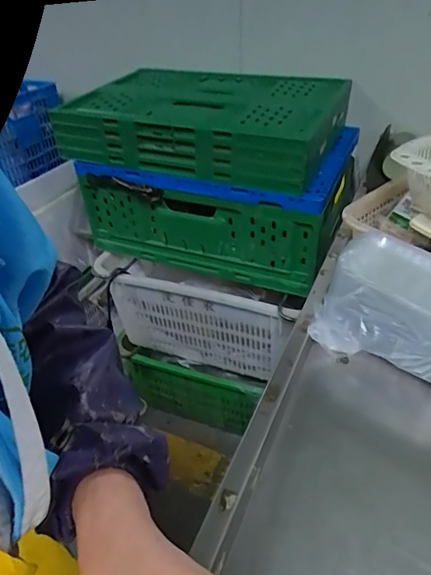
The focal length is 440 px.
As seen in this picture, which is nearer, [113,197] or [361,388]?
[361,388]

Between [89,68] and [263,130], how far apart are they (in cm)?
72.4

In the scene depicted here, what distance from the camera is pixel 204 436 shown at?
1.32 meters

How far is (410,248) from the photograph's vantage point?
0.57m

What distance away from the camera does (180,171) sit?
2.890 ft

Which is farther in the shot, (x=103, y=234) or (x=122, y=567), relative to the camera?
(x=103, y=234)

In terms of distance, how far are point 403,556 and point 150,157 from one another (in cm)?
76.8

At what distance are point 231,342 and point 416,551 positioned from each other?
2.297 ft

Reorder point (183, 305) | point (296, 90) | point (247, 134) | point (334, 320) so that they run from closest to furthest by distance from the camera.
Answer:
1. point (334, 320)
2. point (247, 134)
3. point (296, 90)
4. point (183, 305)

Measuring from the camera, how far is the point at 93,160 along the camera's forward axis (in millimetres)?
960

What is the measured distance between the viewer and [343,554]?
39.8 centimetres

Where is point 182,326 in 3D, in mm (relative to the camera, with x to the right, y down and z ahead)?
(-82, 95, 1098)

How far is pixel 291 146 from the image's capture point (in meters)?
0.76

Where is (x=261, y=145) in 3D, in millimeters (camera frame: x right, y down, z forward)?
(80, -251, 783)

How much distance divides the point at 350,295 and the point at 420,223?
0.654ft

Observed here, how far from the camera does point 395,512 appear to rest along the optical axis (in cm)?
42.3

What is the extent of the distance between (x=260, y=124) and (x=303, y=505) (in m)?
0.64

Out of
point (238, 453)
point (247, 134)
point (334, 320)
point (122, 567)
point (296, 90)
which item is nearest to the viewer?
point (122, 567)

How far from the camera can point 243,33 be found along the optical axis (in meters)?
1.02

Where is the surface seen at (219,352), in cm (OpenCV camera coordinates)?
(0.9, 16.4, 111.8)

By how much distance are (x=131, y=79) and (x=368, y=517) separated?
3.221 ft

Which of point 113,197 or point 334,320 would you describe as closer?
point 334,320

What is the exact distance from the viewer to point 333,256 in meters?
0.67
